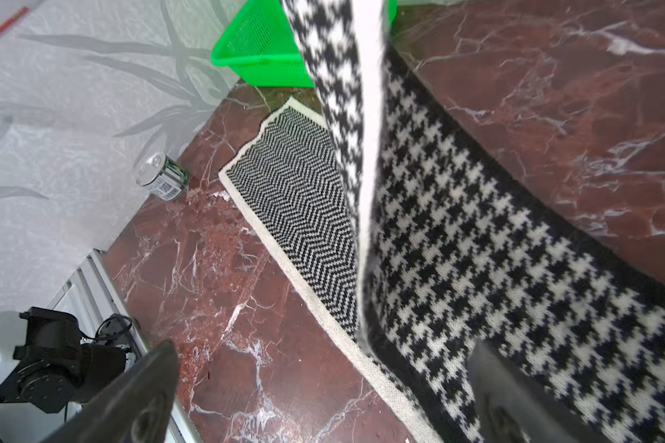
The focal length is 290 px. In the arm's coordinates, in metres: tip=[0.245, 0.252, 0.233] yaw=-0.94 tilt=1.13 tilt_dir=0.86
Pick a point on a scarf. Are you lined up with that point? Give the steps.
Scarf: at (474, 218)
Going straight down, the gripper lands at: (432, 387)
Error right in the image ≈ 0.072 m
Error up in the image ≈ 0.138 m
Image right, in the arm's axes = (cos(yaw), sin(yaw)) = (cos(-0.94), sin(-0.94)) = (0.590, -0.808)
Image up, in the arm's axes = (-sin(yaw), cos(yaw)) = (0.808, 0.590)
Move = error right × image right + error up × image up = 0.072 × (0.590, -0.808) + 0.138 × (0.808, 0.590) = (0.154, 0.023) m
Target = tip + move = (0.245, 0.252) + (0.154, 0.023) = (0.399, 0.275) m
Length of the move = √(0.154² + 0.023²) = 0.156 m
Lined up (within 0.02 m)? 0.156 ≥ 0.02, so no
